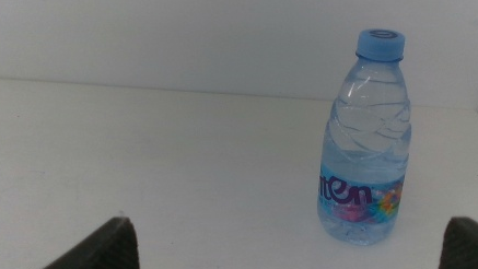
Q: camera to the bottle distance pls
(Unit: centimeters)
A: 34.6 cm
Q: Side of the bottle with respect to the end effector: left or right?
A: Right
